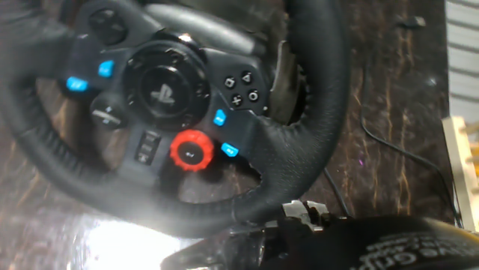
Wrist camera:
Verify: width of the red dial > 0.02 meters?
Yes
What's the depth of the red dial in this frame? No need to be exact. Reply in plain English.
The red dial appears at a camera distance of 0.27 meters.
